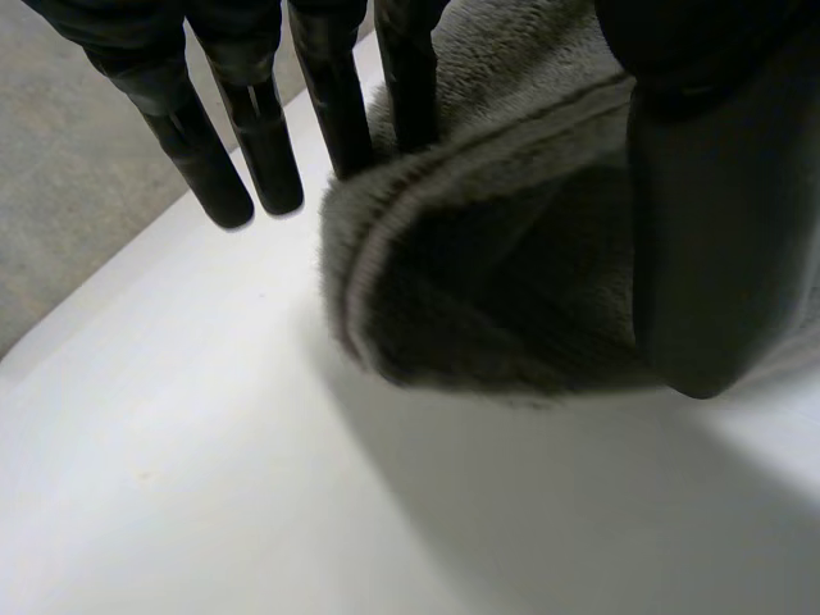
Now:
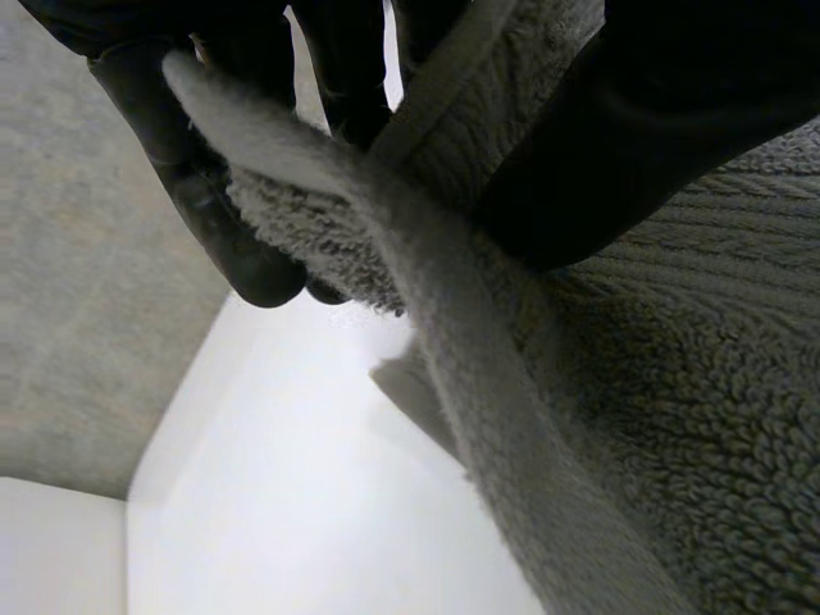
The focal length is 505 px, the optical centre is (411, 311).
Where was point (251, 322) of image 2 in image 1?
[155, 253]
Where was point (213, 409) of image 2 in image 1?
[94, 314]
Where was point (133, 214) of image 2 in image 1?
[85, 122]
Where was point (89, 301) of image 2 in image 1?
[16, 184]
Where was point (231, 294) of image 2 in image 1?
[154, 221]
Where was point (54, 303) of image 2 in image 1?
out of view
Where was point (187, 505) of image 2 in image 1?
[40, 386]
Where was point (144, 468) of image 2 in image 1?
[20, 346]
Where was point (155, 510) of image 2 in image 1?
[14, 384]
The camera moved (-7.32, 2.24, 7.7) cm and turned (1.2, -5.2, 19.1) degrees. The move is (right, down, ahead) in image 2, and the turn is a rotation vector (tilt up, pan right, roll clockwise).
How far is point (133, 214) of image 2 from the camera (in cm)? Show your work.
In image 1: (85, 122)
Lens distortion: small
Without the rotation = (85, 122) rotated by (-1.2, 5.2, -19.1) degrees = (109, 246)
Disparity in y = 246 - 214 = 32 px
Pixels from centre = 246 - 311 = -65 px
Depth = (focal length × move down - pixels from centre × move ahead) / disparity = (505 × 2.24 - (-65) × 7.7) / 32 = (1131.2 - (-500.5)) / 32 = 1631.7 / 32 = 51.0 cm
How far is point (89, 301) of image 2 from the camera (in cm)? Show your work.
In image 1: (16, 184)
Lens distortion: small
Without the rotation = (16, 184) rotated by (-1.2, 5.2, -19.1) degrees = (69, 322)
Disparity in y = 322 - 301 = 21 px
Pixels from centre = 322 - 311 = 11 px
Depth = (focal length × move down - pixels from centre × move ahead) / disparity = (505 × 2.24 - 11 × 7.7) / 21 = (1131.2 - 84.7) / 21 = 1046.5 / 21 = 49.8 cm
